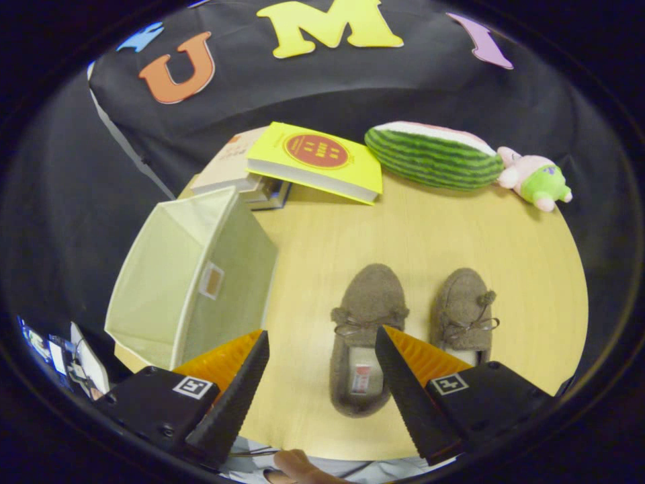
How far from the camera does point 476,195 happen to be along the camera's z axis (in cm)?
36.6

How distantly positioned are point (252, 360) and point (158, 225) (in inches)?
13.32

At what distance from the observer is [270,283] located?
34.5 cm

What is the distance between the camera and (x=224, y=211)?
22.2cm

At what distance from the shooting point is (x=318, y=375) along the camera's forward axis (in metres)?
0.245

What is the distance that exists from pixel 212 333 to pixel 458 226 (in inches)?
16.54

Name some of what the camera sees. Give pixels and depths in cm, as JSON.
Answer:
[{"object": "pale green fabric storage box", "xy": [198, 282], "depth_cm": 17.6}, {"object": "round wooden table", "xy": [420, 228], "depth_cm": 35.4}, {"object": "watermelon-slice plush", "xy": [433, 154], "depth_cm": 32.4}, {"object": "yellow book", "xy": [317, 161], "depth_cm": 38.0}]

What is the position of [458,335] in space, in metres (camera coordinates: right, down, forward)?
(0.152, 0.117, 0.183)

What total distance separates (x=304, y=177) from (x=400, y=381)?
366 millimetres

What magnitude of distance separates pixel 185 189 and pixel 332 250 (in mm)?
609

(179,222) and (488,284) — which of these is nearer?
(488,284)

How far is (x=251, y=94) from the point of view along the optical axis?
47.5 centimetres

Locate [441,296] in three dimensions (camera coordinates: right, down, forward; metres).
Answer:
(0.153, 0.080, 0.240)

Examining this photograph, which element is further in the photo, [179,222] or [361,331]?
[179,222]

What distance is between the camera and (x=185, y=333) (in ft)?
0.478

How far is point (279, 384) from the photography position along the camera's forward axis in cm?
24.6

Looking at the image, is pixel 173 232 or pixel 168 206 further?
pixel 173 232

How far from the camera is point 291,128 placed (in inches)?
17.02
